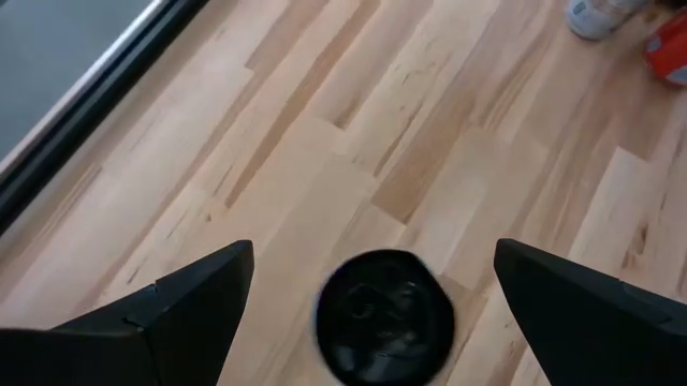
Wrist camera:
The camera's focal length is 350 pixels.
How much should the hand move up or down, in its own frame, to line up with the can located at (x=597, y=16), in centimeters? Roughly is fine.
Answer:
10 centimetres up
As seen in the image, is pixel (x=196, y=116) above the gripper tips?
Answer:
yes
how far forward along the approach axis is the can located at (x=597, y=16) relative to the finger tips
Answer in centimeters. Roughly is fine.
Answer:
27 centimetres
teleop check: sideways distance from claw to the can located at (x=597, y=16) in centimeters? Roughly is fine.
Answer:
23 centimetres to the right
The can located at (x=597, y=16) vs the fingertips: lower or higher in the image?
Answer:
higher
